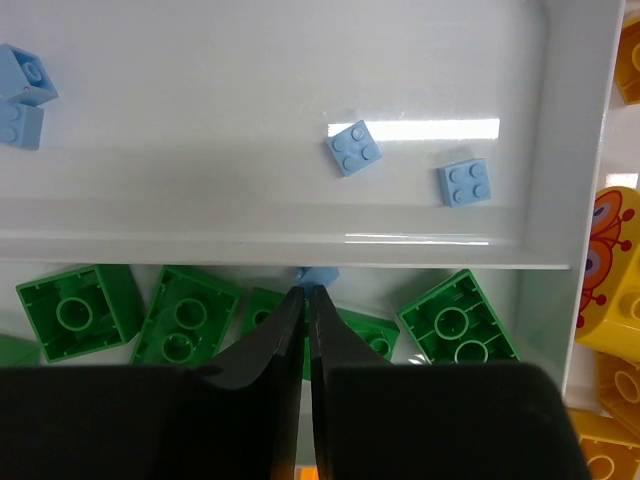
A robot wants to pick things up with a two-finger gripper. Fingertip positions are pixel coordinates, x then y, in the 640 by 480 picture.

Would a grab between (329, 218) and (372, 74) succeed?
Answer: Yes

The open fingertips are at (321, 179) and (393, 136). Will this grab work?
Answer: Yes

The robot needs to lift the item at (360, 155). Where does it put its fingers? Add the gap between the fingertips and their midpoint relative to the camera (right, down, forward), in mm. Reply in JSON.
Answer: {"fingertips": [[309, 173], [396, 124]], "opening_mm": 39, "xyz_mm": [12, -37, 156]}

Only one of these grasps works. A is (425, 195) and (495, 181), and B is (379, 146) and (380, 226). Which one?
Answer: A

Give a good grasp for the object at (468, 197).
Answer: [[449, 146], [471, 217]]

